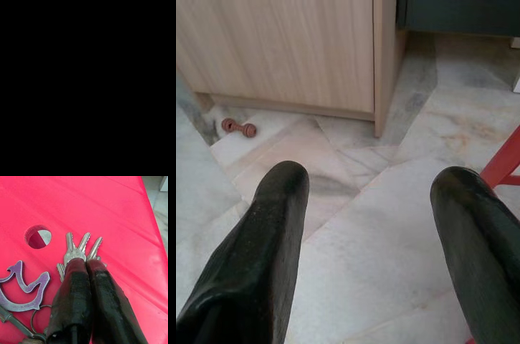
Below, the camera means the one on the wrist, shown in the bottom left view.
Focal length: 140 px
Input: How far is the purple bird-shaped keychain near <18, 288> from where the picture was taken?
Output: 4.7 in
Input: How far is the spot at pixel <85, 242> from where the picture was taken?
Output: 5.3 in
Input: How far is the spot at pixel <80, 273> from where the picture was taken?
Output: 2.6 in
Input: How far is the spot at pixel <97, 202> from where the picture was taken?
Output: 6.1 in
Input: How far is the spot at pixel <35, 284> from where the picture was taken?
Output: 4.6 in
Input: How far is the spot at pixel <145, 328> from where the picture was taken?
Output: 3.9 in
